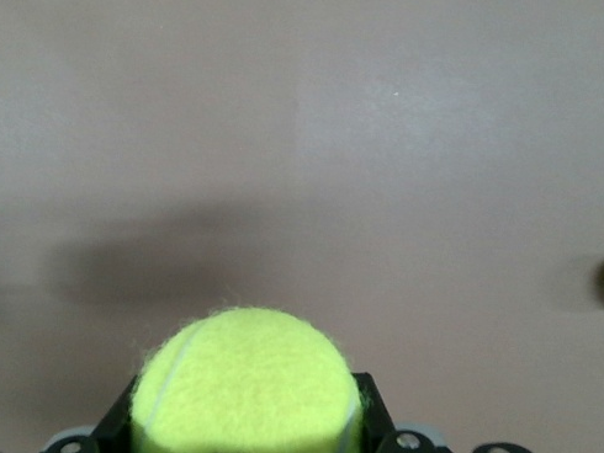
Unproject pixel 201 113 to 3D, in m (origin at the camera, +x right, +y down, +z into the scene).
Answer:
(-0.115, -0.129, 0.538)

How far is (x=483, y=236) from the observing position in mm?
555

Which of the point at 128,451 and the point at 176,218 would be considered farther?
the point at 176,218

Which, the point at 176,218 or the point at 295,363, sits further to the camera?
the point at 176,218

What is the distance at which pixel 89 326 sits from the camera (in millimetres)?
579

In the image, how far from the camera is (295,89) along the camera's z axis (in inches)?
20.97

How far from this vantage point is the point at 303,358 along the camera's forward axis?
0.433 ft

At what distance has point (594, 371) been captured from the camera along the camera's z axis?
0.577 meters

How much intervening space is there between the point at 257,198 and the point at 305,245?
78mm

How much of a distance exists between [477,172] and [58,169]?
0.486 m

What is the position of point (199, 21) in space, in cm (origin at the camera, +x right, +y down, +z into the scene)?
(-11.5, -22.9, 52.2)

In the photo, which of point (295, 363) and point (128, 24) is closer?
point (295, 363)

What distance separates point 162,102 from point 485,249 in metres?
0.407

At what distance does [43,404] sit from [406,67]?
60.4 centimetres

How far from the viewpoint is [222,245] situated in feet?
1.839

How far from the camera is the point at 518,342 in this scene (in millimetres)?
573

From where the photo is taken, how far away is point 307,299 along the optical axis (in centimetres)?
56.9

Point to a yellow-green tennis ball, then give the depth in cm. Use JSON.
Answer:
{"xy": [247, 410], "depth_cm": 12.0}
